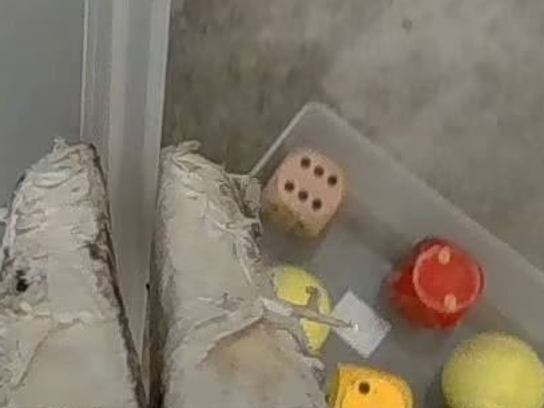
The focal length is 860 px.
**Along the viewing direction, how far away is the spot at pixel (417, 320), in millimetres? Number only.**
648

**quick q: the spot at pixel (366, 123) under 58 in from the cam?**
yes

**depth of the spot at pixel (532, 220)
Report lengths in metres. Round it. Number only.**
0.72

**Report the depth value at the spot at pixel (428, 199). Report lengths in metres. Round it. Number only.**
0.70

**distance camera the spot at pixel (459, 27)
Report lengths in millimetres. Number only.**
739

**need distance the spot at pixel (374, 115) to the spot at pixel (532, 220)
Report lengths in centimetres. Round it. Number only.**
14

